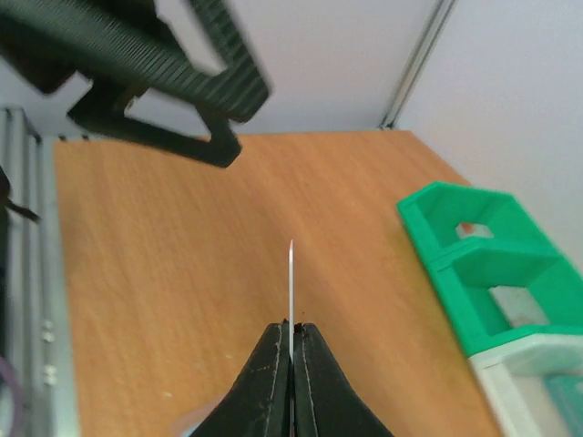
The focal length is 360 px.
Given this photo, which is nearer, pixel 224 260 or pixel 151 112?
pixel 224 260

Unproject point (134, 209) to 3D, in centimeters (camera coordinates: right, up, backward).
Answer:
(-18.8, 0.7, -43.5)

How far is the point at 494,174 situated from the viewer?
67.1cm

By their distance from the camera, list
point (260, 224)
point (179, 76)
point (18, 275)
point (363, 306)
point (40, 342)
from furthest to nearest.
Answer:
point (260, 224)
point (363, 306)
point (18, 275)
point (40, 342)
point (179, 76)

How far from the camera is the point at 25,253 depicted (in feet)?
1.17

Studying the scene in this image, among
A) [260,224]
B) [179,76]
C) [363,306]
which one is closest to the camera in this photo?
[179,76]

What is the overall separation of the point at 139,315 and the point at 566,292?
0.51 meters

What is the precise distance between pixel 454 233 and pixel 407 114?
1.223 ft

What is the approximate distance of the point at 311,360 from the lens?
0.235 feet

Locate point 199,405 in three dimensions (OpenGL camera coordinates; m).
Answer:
(-0.074, -0.159, -0.297)

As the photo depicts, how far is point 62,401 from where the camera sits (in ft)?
0.91

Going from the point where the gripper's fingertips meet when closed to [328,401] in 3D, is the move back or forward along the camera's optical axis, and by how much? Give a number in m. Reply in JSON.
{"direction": "back", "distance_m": 0.037}

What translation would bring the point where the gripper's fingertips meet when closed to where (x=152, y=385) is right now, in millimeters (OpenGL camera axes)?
(-115, -109, -204)

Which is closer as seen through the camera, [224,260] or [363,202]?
[224,260]

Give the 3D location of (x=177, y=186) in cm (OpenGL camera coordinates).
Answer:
(-15.2, 4.0, -48.7)

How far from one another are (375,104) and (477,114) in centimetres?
22.6

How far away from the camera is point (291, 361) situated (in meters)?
0.08

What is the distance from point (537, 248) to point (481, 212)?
0.381 ft

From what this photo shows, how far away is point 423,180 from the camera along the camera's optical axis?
26.60 inches

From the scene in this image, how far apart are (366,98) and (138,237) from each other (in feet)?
1.96

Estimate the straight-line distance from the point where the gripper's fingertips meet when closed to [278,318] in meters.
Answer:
0.29

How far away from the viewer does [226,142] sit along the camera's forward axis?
0.17 metres

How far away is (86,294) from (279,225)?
0.781ft

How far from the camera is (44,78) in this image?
0.14 metres

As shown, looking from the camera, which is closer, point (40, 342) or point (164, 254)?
point (40, 342)

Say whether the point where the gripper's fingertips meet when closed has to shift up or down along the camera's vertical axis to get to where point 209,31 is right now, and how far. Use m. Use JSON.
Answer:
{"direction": "up", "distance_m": 0.087}

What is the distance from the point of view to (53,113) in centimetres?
53.9
